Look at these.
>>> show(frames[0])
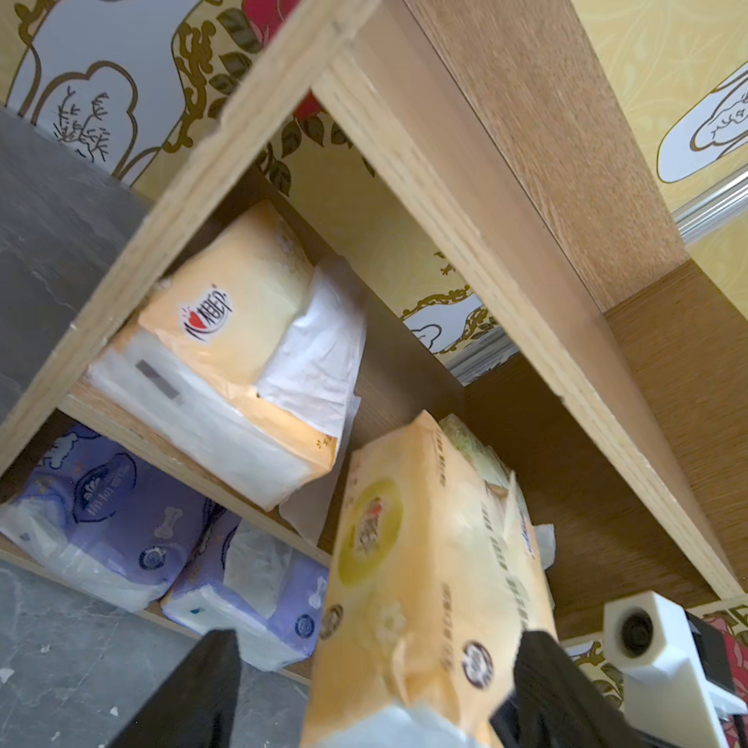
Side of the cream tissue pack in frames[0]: left.
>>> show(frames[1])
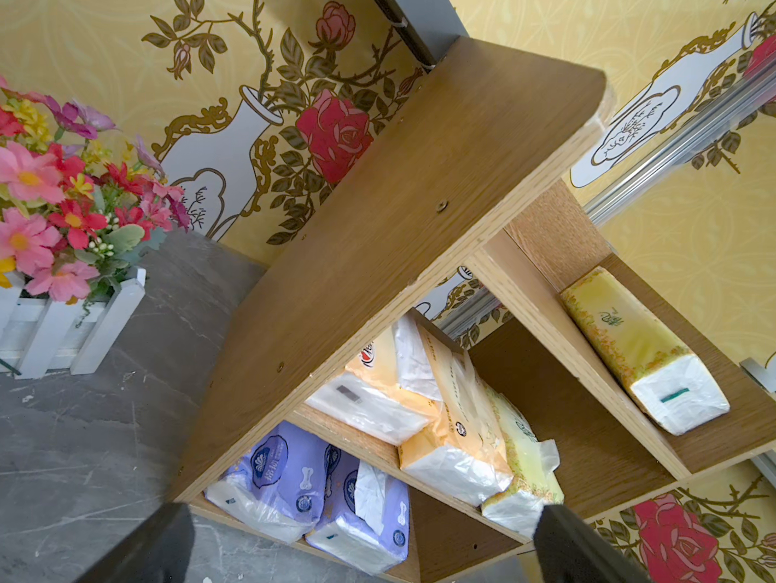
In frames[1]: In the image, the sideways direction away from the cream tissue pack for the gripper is left.
